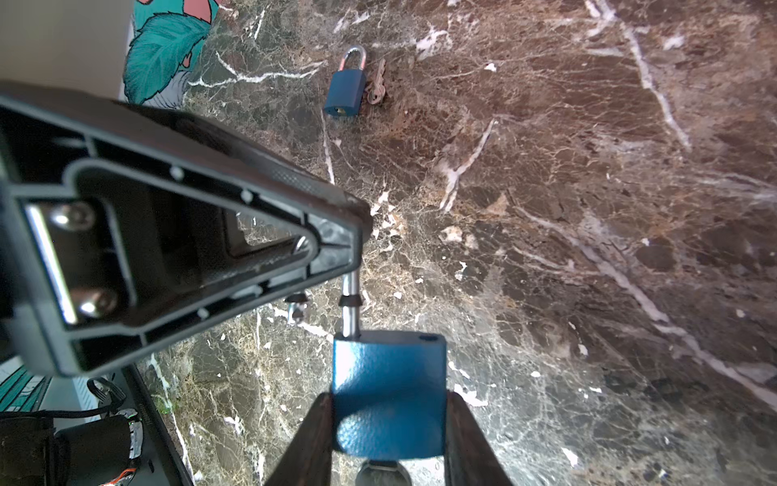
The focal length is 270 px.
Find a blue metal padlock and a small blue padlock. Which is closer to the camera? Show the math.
Blue metal padlock: pixel (389, 365), depth ≈ 8.4 cm
Small blue padlock: pixel (349, 79), depth ≈ 25.3 cm
Depths: 8.4 < 25.3
Closer: blue metal padlock
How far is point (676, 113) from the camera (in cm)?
15.2
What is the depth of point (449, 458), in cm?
7.4
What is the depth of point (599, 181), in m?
0.164
